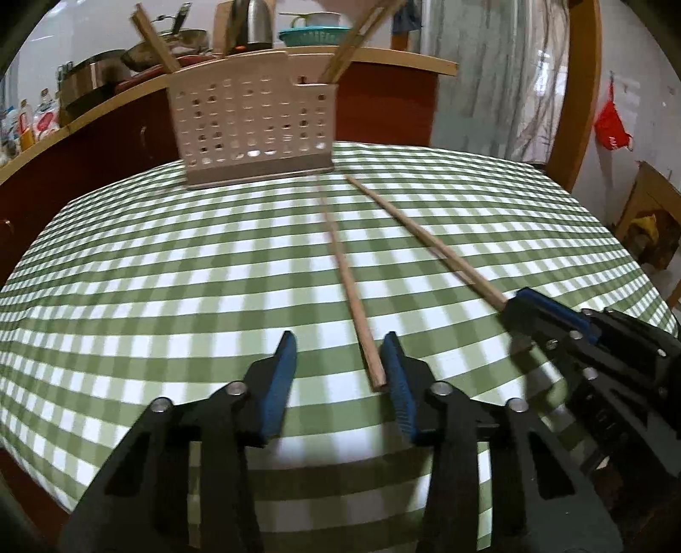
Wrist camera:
Q: What's the camera's distance to the beige perforated utensil holder near column 251, row 128 in inches? Leave out the unit.
A: 9.1
Q: Please verify whether the lens is less than 18in from the spot at pixel column 235, row 186.
A: yes
Q: Is the spot at pixel column 373, row 315 nearer than 4in to the camera or not?
A: no
Q: In this image, is the spot at pixel column 297, row 87 over 20in away from the camera?
A: no
Q: Need to know if the spot at pixel column 385, row 457 is further from the camera than the spot at pixel column 223, row 420.
A: yes
Q: Depth to the spot at pixel column 207, row 395, please. I need it in inches. Leave out the unit.
A: 4.1
Q: i need the depth for the spot at pixel column 350, row 427
I need it in inches. Leave out the unit.
A: 3.9
